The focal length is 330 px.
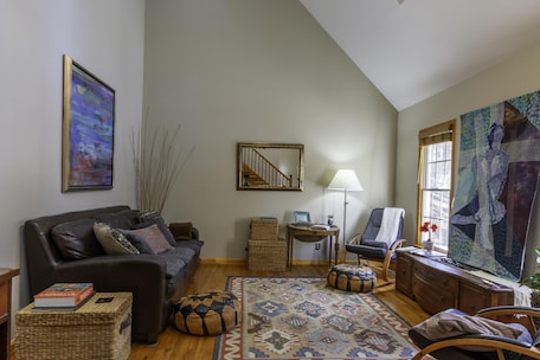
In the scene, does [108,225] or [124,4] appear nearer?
[108,225]

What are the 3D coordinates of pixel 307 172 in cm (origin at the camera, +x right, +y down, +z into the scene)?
(57, -12, 505)

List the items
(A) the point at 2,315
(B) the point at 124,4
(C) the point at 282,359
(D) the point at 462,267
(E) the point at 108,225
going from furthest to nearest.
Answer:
1. (B) the point at 124,4
2. (D) the point at 462,267
3. (E) the point at 108,225
4. (C) the point at 282,359
5. (A) the point at 2,315

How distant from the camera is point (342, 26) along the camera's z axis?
4.46 meters

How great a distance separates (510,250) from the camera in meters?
2.87

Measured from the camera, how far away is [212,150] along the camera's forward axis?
491 centimetres

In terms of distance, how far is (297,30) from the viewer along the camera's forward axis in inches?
197

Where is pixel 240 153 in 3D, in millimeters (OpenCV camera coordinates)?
(-438, -400, 4907)

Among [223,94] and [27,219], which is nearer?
[27,219]

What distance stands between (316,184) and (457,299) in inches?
101

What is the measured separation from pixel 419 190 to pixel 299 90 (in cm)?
225

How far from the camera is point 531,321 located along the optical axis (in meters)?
2.27

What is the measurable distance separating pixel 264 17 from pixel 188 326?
436 centimetres

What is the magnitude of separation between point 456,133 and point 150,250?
138 inches

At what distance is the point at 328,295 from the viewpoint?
355 cm

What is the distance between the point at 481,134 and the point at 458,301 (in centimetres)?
164

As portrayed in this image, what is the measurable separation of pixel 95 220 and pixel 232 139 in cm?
249

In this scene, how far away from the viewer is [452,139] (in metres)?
3.83

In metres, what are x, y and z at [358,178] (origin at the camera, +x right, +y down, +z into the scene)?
(1.36, -0.03, 5.14)

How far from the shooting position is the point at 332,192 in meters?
5.10

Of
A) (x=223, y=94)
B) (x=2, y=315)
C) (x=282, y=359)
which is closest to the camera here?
(x=2, y=315)

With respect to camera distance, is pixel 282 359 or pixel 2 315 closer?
pixel 2 315

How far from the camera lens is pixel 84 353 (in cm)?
191
